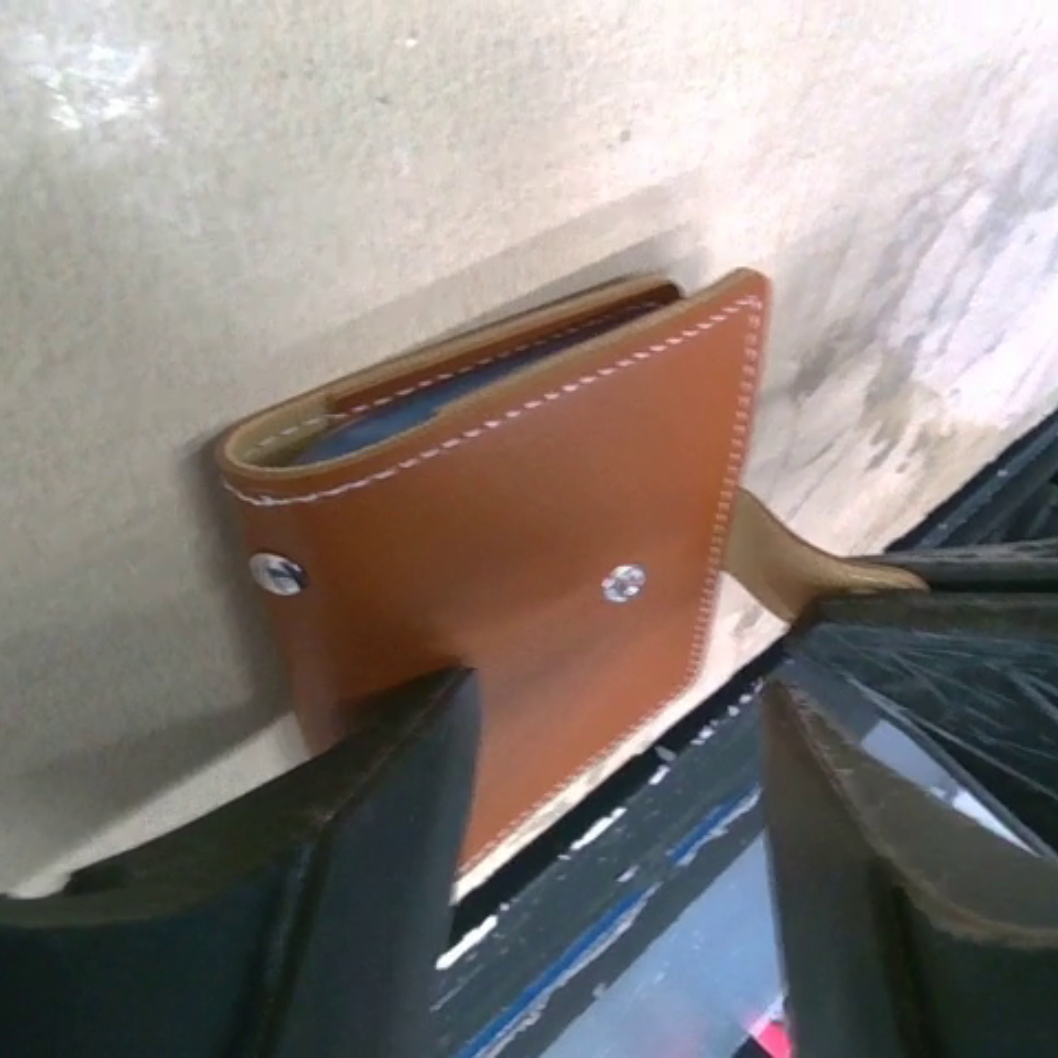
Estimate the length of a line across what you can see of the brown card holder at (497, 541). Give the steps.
True size ≈ 7.9 cm
Edges: (289, 678), (744, 450)
Size in the image = sqrt((744 - 289)^2 + (678 - 450)^2) = 509 px
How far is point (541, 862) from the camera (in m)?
0.24
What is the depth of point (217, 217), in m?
0.09
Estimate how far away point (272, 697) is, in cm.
13.5
